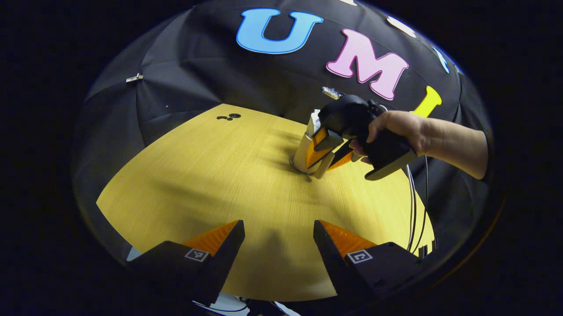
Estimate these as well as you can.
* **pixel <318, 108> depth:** 561 mm
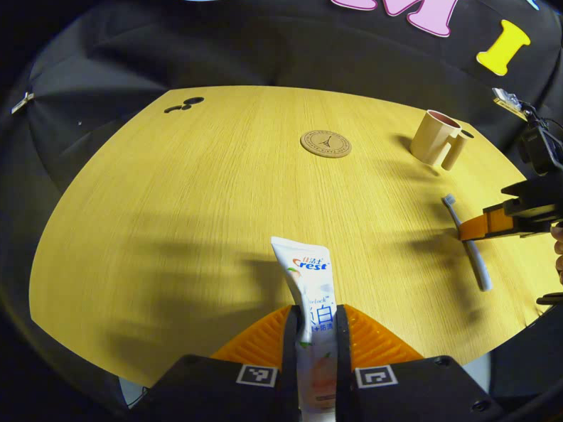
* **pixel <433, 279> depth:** 218 mm
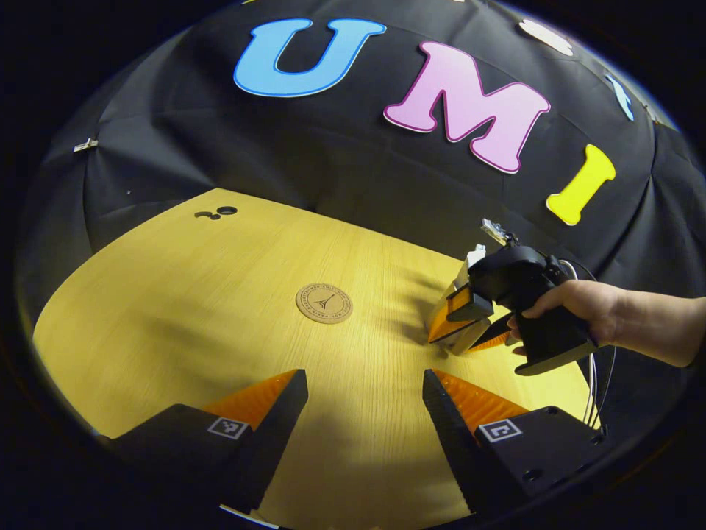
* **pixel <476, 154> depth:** 416 mm
